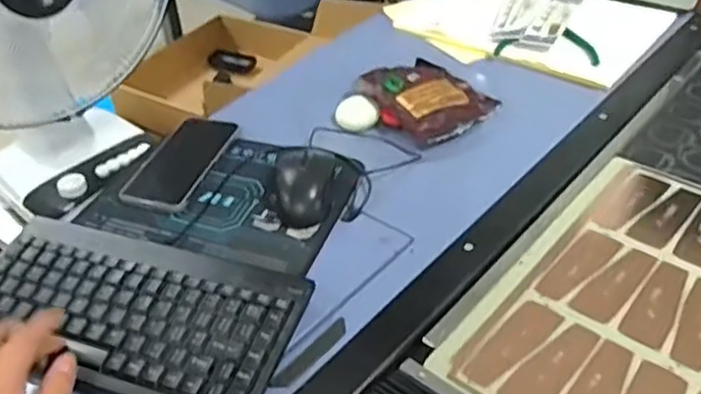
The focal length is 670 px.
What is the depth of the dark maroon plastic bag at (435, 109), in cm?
83.5
